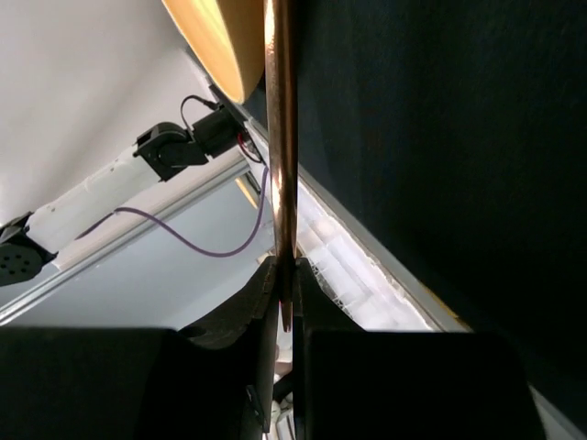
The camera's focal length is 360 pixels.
Q1. Tell me how far into the scene point [573, 250] sits, measured from the camera.
(A) 11.5 cm
(B) 7.0 cm
(C) 18.9 cm
(D) 30.9 cm
A1. (B)

Q2. how far is point [573, 250] from the spoon near [280, 137] in real life
(A) 20.0 cm
(B) 12.7 cm
(C) 8.1 cm
(D) 31.4 cm
A2. (C)

Q3. Any idea how far point [281, 167] is from point [437, 275]?
(A) 2.3 cm
(B) 4.1 cm
(C) 7.0 cm
(D) 1.4 cm
A3. (C)

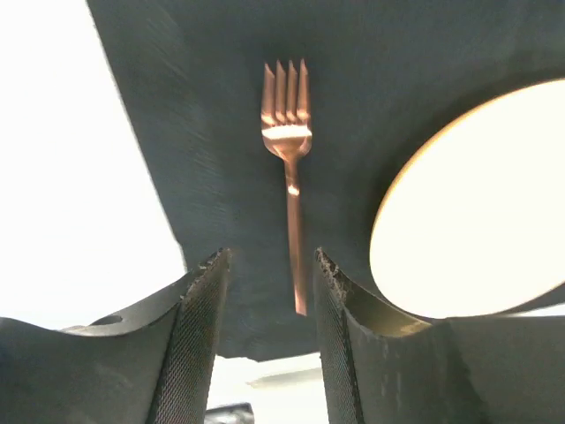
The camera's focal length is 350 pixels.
Q4. Tell me how far into the scene the copper fork near [287, 177] sits, measured from the camera.
(A) 23.0 cm
(B) 11.1 cm
A4. (A)

Q5. how far is point [124, 223] from the black placemat near [204, 106] in real life
(A) 18.4 cm
(B) 32.1 cm
(C) 10.6 cm
(D) 6.1 cm
A5. (C)

Q6. Any idea how far the yellow plate near [477, 213] is from point [448, 216]?
(A) 2.4 cm
(B) 1.1 cm
A6. (A)

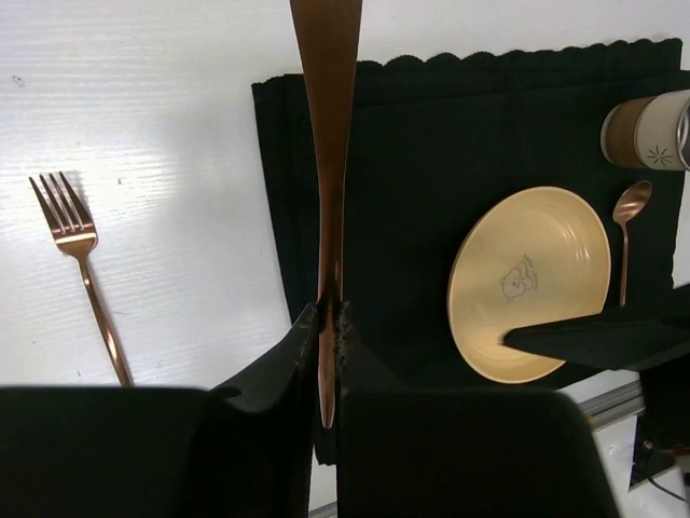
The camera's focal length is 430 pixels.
Q7. Tell me how far into the scene the plate near [528, 281] sits, measured from the camera.
(A) 28.1 cm
(B) 108.7 cm
(C) 44.1 cm
(D) 69.3 cm
A7. (C)

Q8. how far is the plate near [528, 281] from point [243, 195] in real life
(A) 43.1 cm
(B) 30.2 cm
(C) 61.7 cm
A8. (B)

Q9. Any idea how far point [79, 254] is from point [629, 465]?
(A) 71.0 cm
(B) 150.2 cm
A9. (A)

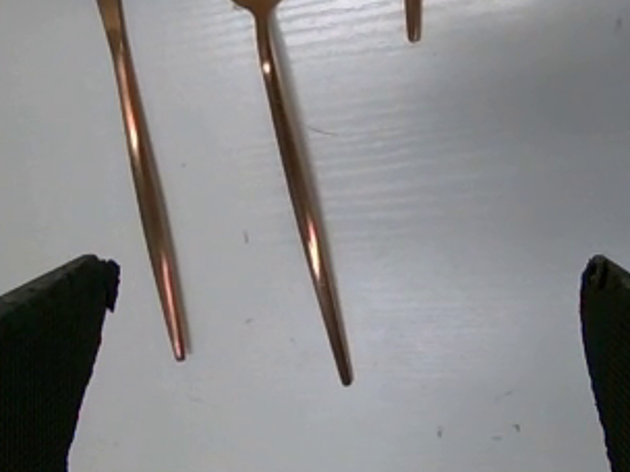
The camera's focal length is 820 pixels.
Q10. Tell me how far into the scene point [531, 381] sits, measured from the camera.
(A) 11.0 cm
(B) 32.3 cm
(C) 18.8 cm
A10. (B)

Q11. how far is point [326, 282] from the copper knife near [131, 104] in real life
(A) 16.6 cm
(B) 26.0 cm
(C) 6.8 cm
(D) 10.6 cm
A11. (D)

Q12. Any idea how far point [413, 297] is from point [531, 381]?
(A) 27.1 cm
(B) 2.7 cm
(C) 5.8 cm
(D) 12.5 cm
A12. (C)

